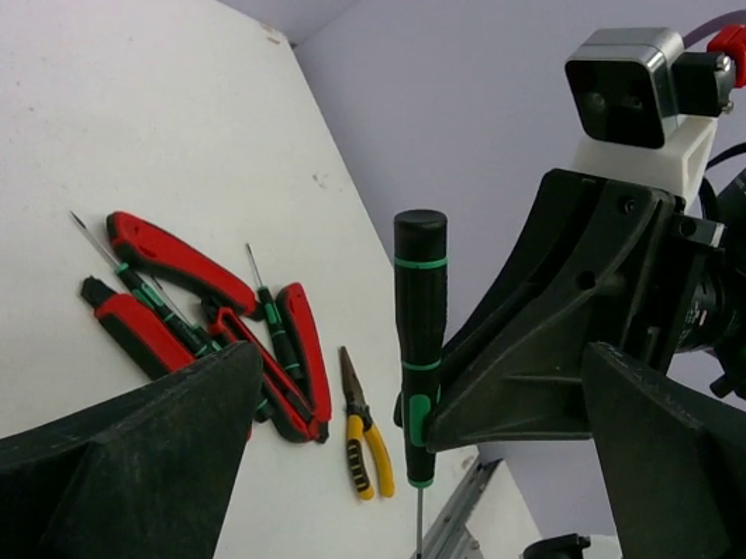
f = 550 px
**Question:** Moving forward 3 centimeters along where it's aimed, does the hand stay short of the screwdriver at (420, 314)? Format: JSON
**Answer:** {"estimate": false}

